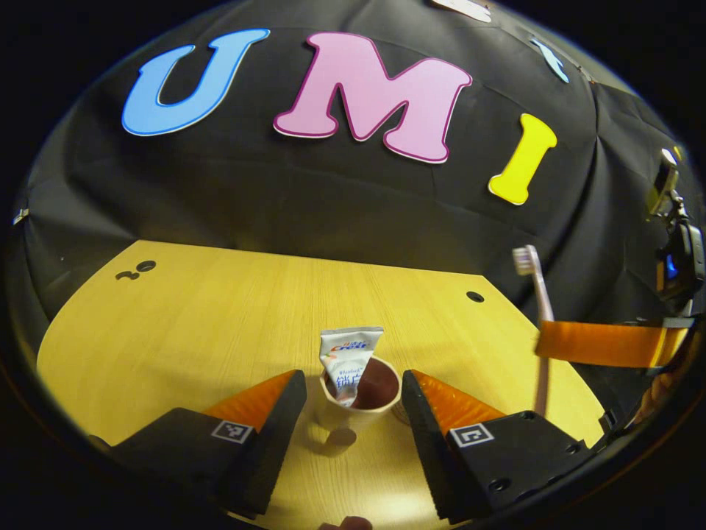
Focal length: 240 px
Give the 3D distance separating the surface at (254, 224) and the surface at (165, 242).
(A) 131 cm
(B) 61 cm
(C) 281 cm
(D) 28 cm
D
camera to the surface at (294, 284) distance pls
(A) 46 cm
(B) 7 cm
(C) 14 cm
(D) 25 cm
A
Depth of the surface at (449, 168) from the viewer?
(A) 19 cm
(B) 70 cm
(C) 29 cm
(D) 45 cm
D
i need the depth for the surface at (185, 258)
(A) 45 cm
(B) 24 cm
A
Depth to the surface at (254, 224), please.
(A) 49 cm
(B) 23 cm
A
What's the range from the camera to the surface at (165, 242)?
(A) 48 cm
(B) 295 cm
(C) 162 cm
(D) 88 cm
A
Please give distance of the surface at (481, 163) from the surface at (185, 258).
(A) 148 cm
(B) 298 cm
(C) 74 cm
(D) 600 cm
C
